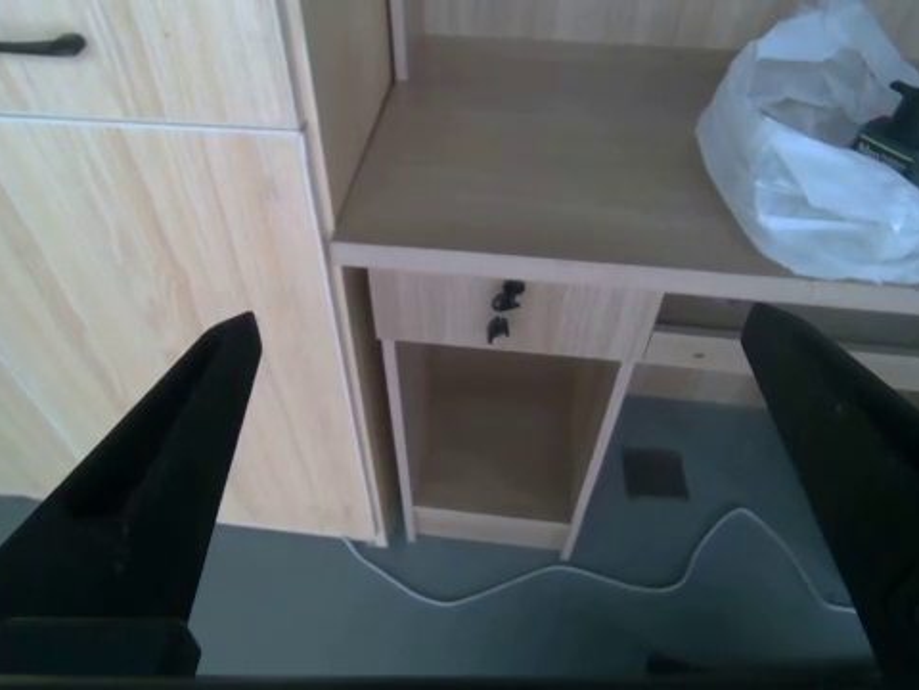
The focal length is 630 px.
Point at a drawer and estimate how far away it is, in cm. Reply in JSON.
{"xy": [575, 319], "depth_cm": 63.9}
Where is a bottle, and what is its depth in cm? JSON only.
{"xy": [893, 140], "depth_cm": 52.7}
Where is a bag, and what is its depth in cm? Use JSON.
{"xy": [837, 219], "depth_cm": 50.6}
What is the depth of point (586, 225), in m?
0.606
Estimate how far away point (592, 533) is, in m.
1.113
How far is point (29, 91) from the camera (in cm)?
49.6
